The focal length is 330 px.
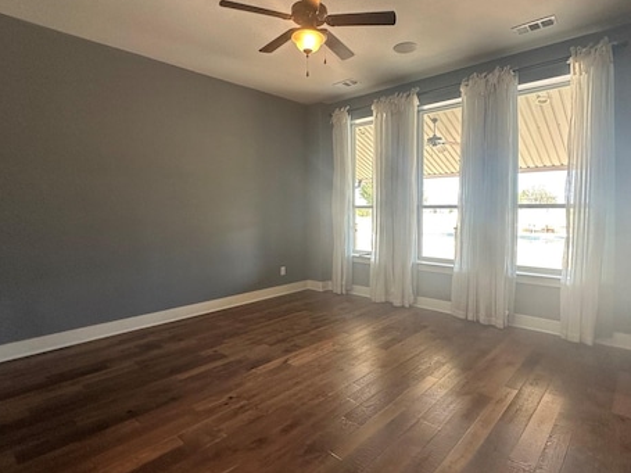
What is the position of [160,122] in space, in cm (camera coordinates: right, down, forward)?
(-175, -131, 376)

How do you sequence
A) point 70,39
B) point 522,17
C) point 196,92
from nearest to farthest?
point 522,17, point 70,39, point 196,92

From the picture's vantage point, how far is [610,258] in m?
2.82

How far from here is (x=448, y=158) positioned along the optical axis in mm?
4089

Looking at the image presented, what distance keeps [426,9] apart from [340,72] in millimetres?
1481

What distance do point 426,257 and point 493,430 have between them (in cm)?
263

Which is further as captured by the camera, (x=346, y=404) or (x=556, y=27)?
(x=556, y=27)

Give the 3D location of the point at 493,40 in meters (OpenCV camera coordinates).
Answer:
(1.78, -1.95, 3.06)

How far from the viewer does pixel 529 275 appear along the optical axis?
337 centimetres

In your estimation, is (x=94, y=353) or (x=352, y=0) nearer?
(x=352, y=0)

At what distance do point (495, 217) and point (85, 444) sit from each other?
3.79 m

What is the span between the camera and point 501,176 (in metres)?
3.35

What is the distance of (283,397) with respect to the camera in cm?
223

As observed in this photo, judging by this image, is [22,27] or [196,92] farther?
[196,92]

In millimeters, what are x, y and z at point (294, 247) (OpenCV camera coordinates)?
(-303, 161, 5275)

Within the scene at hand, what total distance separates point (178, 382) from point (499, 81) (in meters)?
4.13

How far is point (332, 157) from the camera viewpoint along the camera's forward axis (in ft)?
16.6

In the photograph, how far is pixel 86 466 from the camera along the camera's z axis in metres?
1.70

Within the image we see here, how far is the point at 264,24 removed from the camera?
282cm

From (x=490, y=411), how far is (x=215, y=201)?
364 centimetres

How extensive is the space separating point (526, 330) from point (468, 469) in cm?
228

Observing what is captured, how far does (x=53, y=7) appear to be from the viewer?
2.72 metres

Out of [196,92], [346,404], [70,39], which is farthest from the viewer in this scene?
[196,92]
